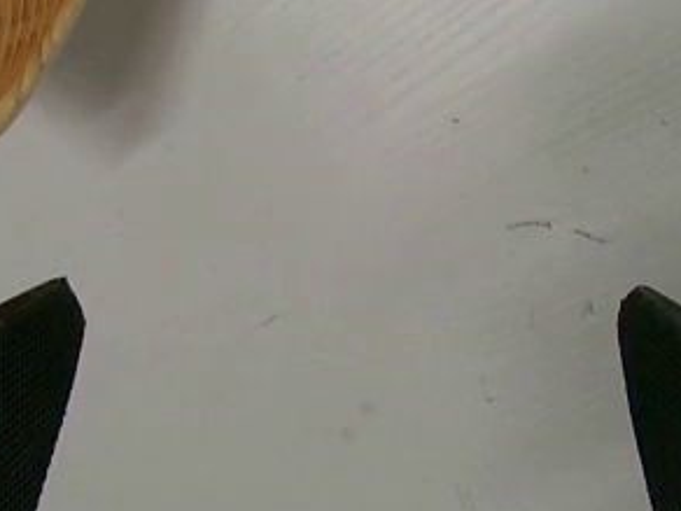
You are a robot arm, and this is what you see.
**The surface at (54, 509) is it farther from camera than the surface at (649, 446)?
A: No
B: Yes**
B

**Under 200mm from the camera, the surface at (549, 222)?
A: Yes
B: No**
B

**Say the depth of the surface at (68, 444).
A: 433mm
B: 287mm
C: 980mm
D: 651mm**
A

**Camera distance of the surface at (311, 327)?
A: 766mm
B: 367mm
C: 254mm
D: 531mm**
B

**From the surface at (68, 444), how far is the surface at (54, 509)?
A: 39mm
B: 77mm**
A

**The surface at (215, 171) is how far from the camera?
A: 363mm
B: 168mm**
A

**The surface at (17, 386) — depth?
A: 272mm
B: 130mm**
B

